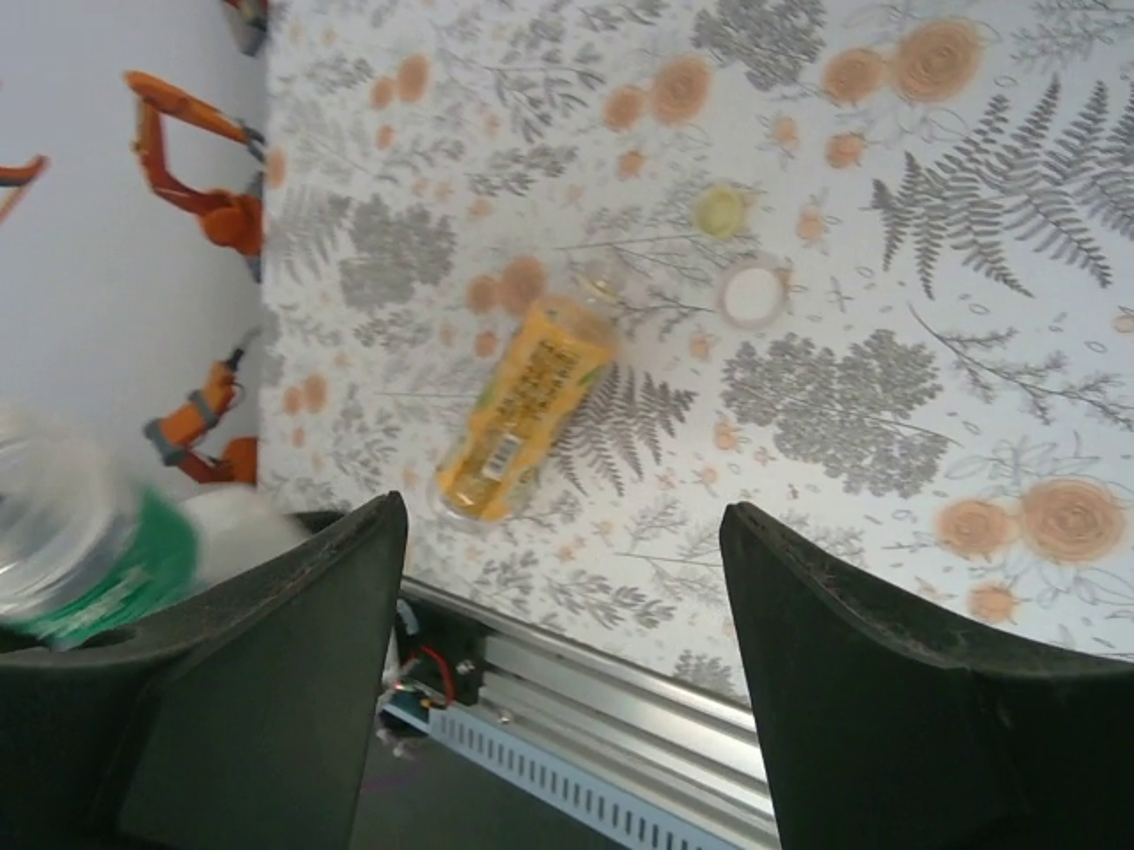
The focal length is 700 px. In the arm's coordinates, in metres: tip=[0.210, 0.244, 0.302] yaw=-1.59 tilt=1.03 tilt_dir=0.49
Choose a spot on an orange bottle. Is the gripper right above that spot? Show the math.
Orange bottle: at (523, 408)
Where the gripper would land: (902, 452)
Error right in the picture ≈ -0.213 m
Error up in the picture ≈ 0.023 m
Picture right, in the arm's axes = (cos(yaw), sin(yaw)) = (cos(-1.59), sin(-1.59)) = (-0.019, -1.000)
Picture up, in the arm's axes = (-sin(yaw), cos(yaw)) = (1.000, -0.019)
Move = error right × picture right + error up × picture up = -0.213 × (-0.019, -1.000) + 0.023 × (1.000, -0.019) = (0.027, 0.213) m
Goal = tip + move = (0.210, 0.244) + (0.027, 0.213) = (0.237, 0.457) m
Length of the move = √(0.027² + 0.213²) = 0.215 m
Lined up (within 0.02 m)? 0.215 ≥ 0.02, so no
